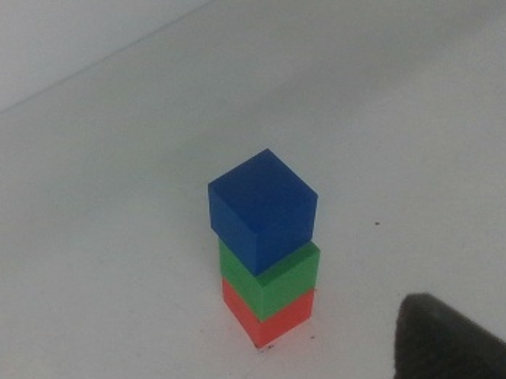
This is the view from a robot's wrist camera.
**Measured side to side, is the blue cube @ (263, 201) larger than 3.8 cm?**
yes

